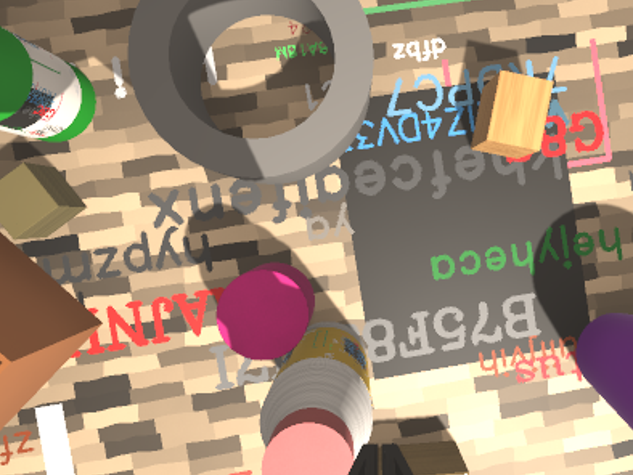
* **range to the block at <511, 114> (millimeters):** 241
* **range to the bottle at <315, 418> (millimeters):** 171
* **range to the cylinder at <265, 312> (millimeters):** 250
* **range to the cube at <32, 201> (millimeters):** 269
